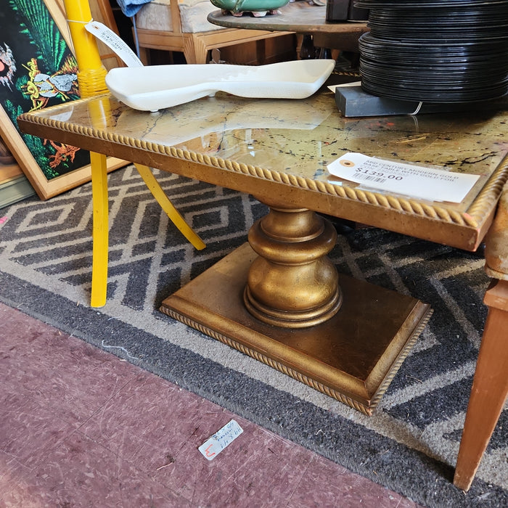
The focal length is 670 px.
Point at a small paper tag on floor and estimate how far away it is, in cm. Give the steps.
Position in the image: (220, 440)
Edge pixels: (203, 454), (238, 424)
Span in pixels = sqrt((238 - 203)^2 + (454 - 424)^2) = 46 px
True span: about 6.2 cm
Distance = focal length * true span / span in pixels = 670 * 6.2 / 46 = 90.3 cm
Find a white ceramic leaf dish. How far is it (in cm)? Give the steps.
Position in the image: (212, 81)
Edge pixels: (108, 88), (330, 72)
Span in pixels = sqrt((330 - 108)^2 + (88 - 72)^2) = 223 px
True span: about 34.3 cm
Distance = focal length * true span / span in pixels = 670 * 34.3 / 223 = 103.1 cm
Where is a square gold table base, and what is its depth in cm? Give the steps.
Position in the image: (310, 350)
Edge pixels: (167, 297), (406, 354)
Span in pixels = sqrt((406 - 167)^2 + (354 - 297)^2) = 246 px
True span: about 37.7 cm
Distance = focal length * true span / span in pixels = 670 * 37.7 / 246 = 102.7 cm
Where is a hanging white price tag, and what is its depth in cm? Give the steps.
Position in the image: (114, 43)
Edge pixels: (88, 22), (142, 66)
Span in pixels = sqrt((142 - 88)^2 + (66 - 22)^2) = 70 px
True span: about 10.9 cm
Distance = focal length * true span / span in pixels = 670 * 10.9 / 70 = 104.3 cm
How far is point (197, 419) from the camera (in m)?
0.930
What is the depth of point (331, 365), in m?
0.959
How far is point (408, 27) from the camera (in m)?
0.818
